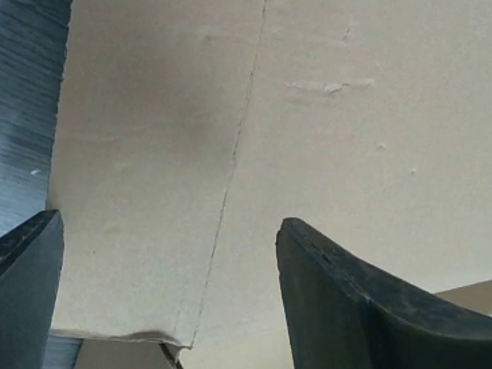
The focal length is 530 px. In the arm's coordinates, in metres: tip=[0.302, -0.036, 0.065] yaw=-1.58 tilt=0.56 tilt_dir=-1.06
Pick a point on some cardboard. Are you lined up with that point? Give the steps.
Cardboard: at (337, 31)
Going straight down, the gripper lands at: (144, 192)
Offset right in the picture ≈ 0.083 m
Offset up in the picture ≈ 0.031 m
Picture right, in the arm's axes = (cos(yaw), sin(yaw)) = (cos(-1.58), sin(-1.58)) = (-0.009, -1.000)
Picture up, in the arm's axes = (-sin(yaw), cos(yaw)) = (1.000, -0.009)
Move = offset right · picture right + offset up · picture up = 0.083 · (-0.009, -1.000) + 0.031 · (1.000, -0.009) = (0.030, -0.083) m
Goal = tip + move = (0.302, -0.036) + (0.030, -0.083) = (0.332, -0.119) m
Length of the move = √(0.030² + (-0.083)²) = 0.088 m
Lined up (within 0.02 m)? 0.088 ≥ 0.02, so no
